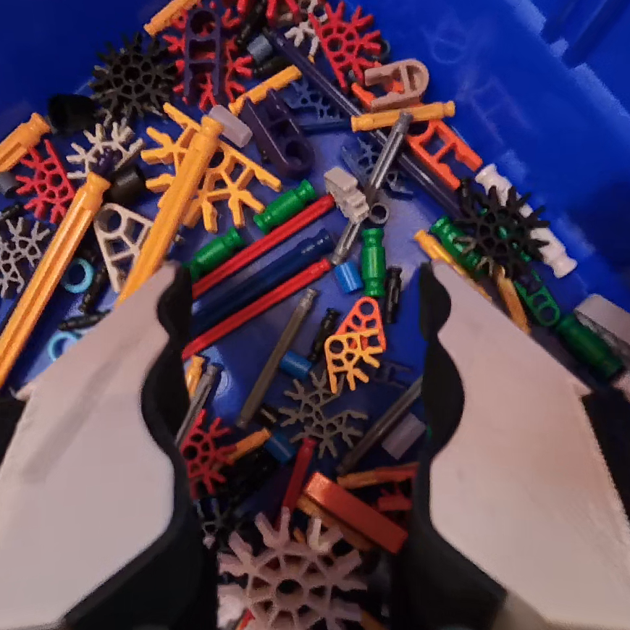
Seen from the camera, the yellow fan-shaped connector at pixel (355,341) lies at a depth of 148 millimeters.
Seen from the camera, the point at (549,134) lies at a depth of 121 millimeters.
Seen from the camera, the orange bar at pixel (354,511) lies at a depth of 141 millimeters.
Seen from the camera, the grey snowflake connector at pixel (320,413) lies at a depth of 150 millimeters.
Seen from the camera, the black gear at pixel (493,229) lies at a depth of 143 millimeters.
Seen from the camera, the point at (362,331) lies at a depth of 147 millimeters.
